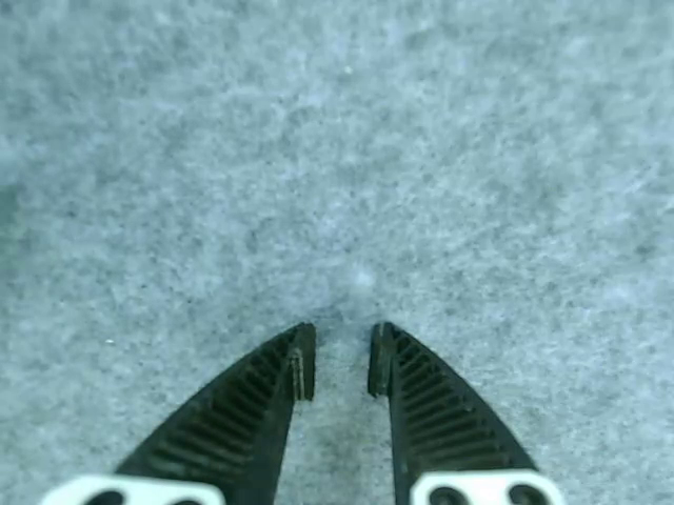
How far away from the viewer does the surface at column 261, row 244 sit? 111 millimetres
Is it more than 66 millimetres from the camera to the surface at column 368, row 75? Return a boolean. True
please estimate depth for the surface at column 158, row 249 113 millimetres
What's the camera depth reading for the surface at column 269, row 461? 89 millimetres
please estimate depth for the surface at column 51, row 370 128 millimetres
